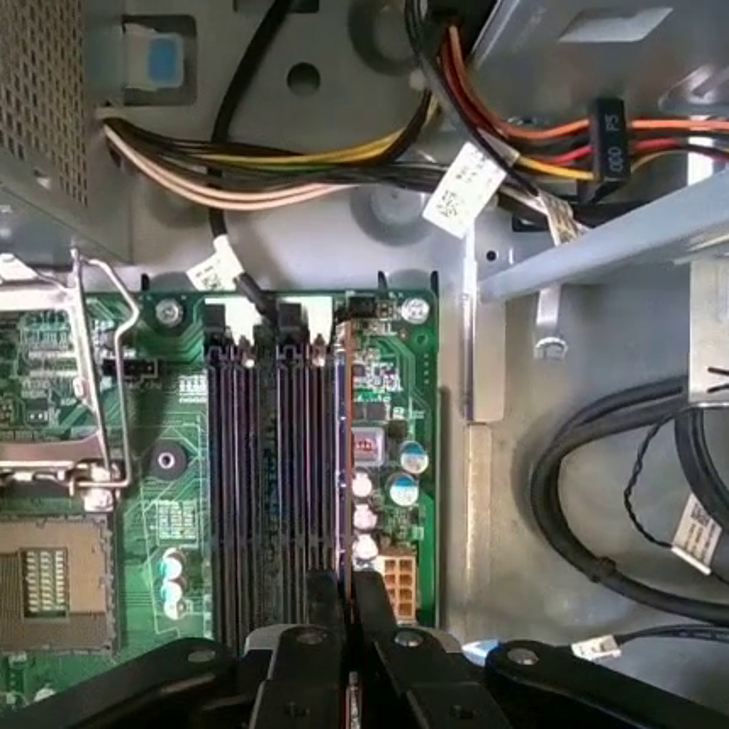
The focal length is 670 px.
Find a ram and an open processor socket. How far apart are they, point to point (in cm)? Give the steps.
Ram: pixel (341, 509), depth ≈ 19.0 cm
Open processor socket: pixel (41, 585), depth ≈ 20.1 cm
Offset in the image plane ≈ 9.3 cm
Depth offset = 20.1 - 19.0 = 1.1 cm
Total distance = √(offset in the image plane² + depth offset²) = √(9.3² + 1.1²) = 9.4 cm
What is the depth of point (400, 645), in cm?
12.0
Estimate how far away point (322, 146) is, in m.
0.201
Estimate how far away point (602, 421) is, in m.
0.202
